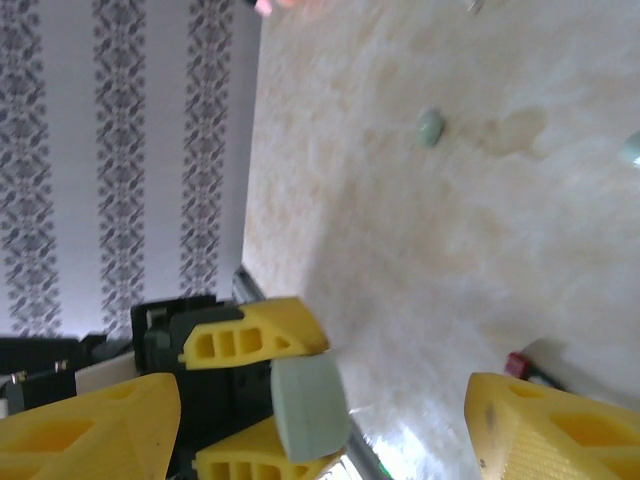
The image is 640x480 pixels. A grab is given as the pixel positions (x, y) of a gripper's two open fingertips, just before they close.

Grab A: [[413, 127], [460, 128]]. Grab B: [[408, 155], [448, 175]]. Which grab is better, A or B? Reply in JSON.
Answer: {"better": "A", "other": "misses"}

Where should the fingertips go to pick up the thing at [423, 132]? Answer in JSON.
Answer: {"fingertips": [[434, 95], [435, 161]]}

